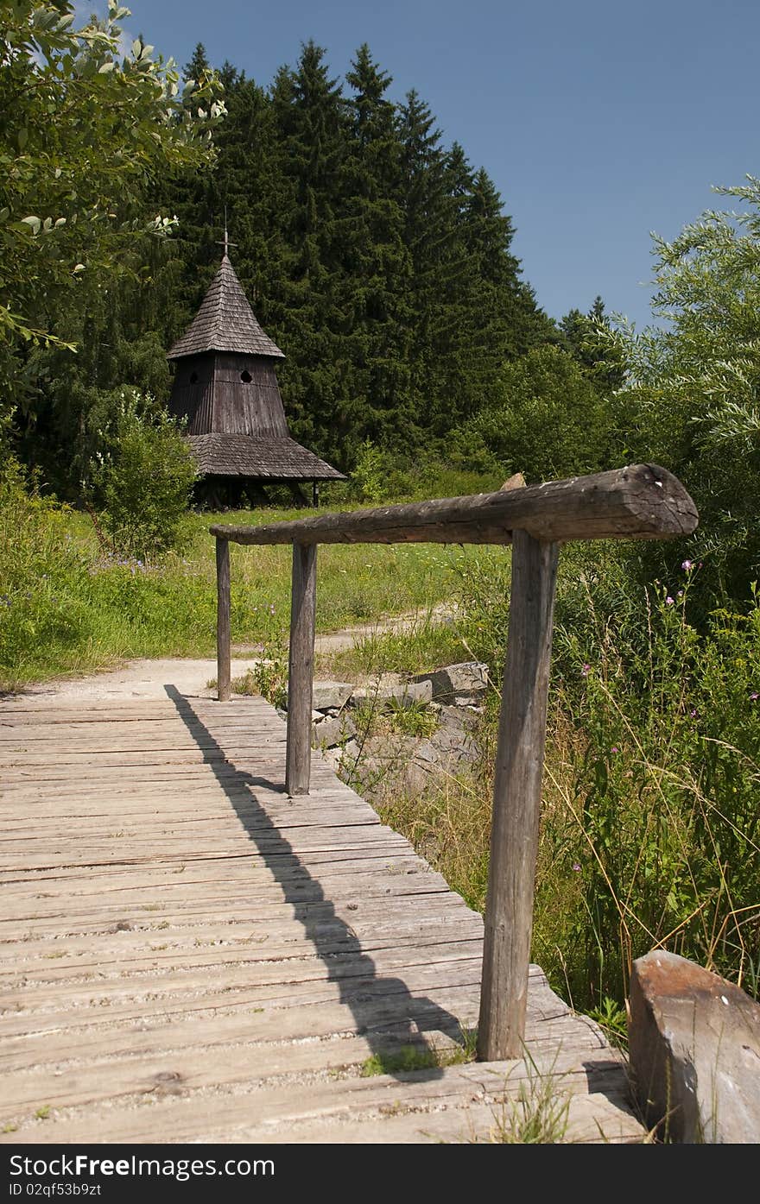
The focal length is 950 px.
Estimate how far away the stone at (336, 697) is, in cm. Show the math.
Endpoints: (313, 689), (354, 689)
Real size ≈ 34.3 cm
Apparent size = 354 − 313 = 41 px
Distance from the camera = focal length × real size / apparent size = 950 × 34.3 / 41 = 794.8 cm
